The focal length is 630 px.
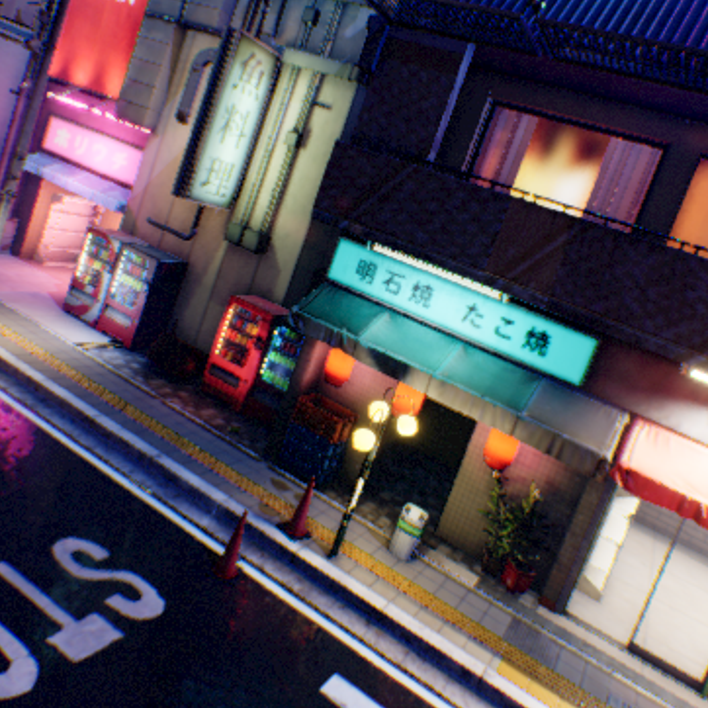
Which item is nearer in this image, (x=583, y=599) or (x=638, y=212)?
(x=638, y=212)

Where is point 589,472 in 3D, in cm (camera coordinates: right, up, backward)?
(302, -147, -802)

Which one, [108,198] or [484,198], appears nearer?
[484,198]

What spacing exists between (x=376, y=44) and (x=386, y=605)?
7.68 m

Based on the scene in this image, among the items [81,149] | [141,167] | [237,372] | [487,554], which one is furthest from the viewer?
[81,149]

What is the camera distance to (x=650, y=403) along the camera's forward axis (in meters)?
8.30

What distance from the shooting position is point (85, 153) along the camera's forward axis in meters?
16.2

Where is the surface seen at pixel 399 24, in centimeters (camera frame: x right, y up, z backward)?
(67, 476, -850)

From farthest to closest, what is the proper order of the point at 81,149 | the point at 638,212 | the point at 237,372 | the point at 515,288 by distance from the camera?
the point at 81,149 > the point at 237,372 > the point at 638,212 > the point at 515,288

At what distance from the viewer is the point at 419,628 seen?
8109 mm

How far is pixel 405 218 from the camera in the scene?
339 inches

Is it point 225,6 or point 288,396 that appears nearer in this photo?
point 288,396

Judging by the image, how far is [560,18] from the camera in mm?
7820

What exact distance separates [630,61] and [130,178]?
12.3 m

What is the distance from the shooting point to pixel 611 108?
8451mm

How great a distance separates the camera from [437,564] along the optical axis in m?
9.71

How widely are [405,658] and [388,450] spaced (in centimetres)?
583

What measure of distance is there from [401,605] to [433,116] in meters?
6.56

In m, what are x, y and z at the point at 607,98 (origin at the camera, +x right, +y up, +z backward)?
(3.65, 3.69, -8.42)

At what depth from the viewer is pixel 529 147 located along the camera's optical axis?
31.0 feet

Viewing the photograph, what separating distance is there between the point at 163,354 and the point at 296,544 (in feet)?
20.6

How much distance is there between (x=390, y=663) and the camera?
303 inches

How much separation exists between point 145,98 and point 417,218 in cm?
880
